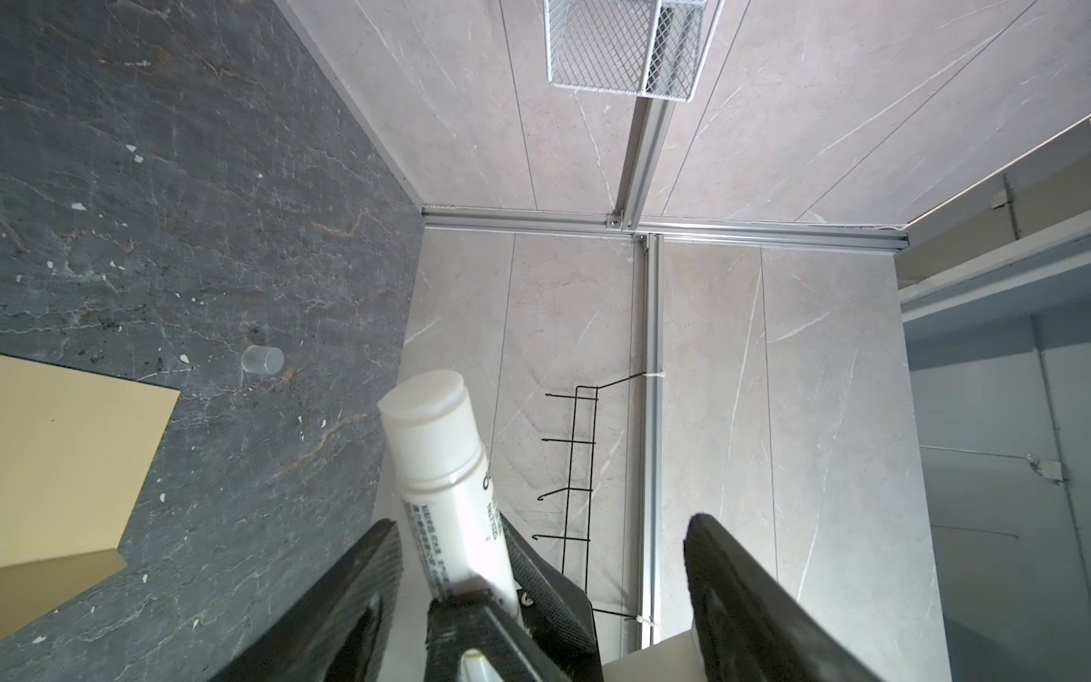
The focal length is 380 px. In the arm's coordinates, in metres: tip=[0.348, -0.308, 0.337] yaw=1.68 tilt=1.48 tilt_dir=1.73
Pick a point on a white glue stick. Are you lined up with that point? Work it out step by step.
White glue stick: pixel (448, 473)
Spot straight below the gripper: (429, 534)
Gap right in the image ≈ 0.008 m
Gap up in the image ≈ 0.011 m
Image right, in the arm's axes = (cos(yaw), sin(yaw)) = (cos(1.68), sin(1.68)) = (-0.109, 0.994)
Image up, in the arm's axes = (-sin(yaw), cos(yaw)) = (-0.994, -0.109)
Move = gap right × image right + gap up × image up = 0.008 × (-0.109, 0.994) + 0.011 × (-0.994, -0.109) = (-0.012, 0.007) m
New position = tip + move = (0.348, -0.308) + (-0.012, 0.007) = (0.336, -0.301) m
Length of the move = √((-0.012)² + 0.007²) = 0.014 m
Lined up (within 0.02 m)? 0.014 < 0.02, so yes
